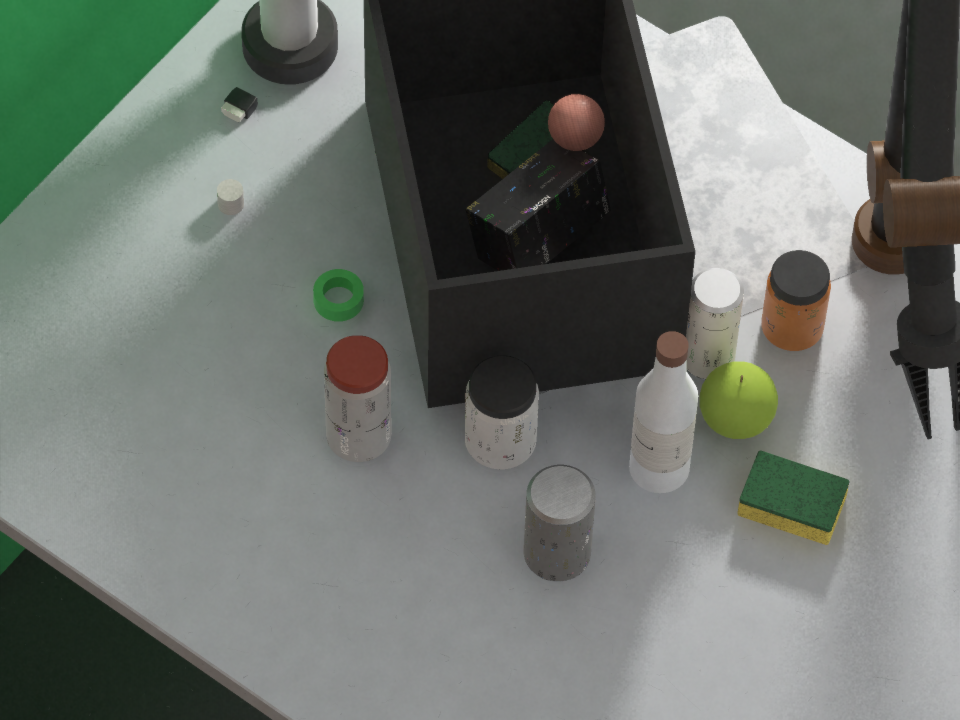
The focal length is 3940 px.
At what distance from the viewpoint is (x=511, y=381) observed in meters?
3.83

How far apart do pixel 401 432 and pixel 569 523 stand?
0.26 m

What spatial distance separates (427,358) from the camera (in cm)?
386.4

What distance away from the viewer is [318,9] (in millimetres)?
4152

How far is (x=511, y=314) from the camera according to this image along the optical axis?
3816mm

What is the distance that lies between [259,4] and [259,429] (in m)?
0.50

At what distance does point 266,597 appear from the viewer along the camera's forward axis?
12.550ft

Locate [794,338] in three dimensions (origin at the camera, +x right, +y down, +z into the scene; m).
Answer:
(0.316, -0.022, 3.954)

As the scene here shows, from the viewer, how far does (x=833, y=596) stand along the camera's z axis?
3.83 meters

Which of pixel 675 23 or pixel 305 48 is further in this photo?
pixel 675 23

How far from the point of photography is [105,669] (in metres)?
4.71

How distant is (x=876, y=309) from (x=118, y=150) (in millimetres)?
802

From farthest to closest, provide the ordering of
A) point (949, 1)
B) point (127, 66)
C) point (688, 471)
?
point (127, 66)
point (688, 471)
point (949, 1)

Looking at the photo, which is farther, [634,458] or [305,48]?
[305,48]

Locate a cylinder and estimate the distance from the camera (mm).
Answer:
(230,197), 4037 mm

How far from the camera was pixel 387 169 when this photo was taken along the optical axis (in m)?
3.99

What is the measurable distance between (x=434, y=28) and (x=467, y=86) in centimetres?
11.6

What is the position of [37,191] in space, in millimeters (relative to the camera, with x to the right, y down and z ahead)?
(-457, -174, 4068)
